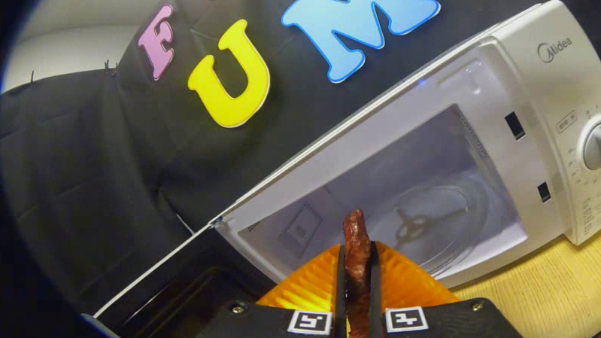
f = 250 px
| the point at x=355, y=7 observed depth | 0.46 m |
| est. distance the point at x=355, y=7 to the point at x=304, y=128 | 0.38 m |
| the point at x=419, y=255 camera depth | 0.27 m |
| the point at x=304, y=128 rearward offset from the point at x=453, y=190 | 0.30 m |
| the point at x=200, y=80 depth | 0.72 m |
